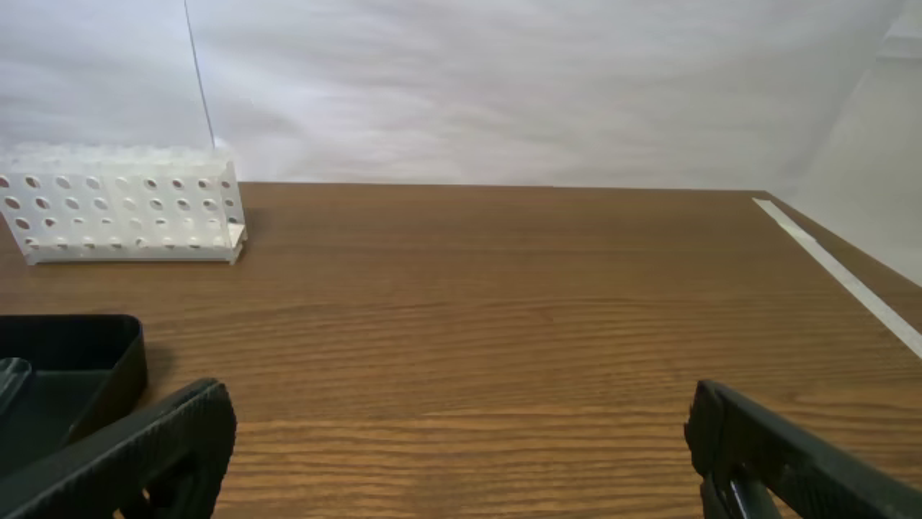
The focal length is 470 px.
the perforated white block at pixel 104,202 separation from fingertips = 442 millimetres
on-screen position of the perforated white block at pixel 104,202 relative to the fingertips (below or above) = above
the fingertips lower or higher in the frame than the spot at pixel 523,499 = higher
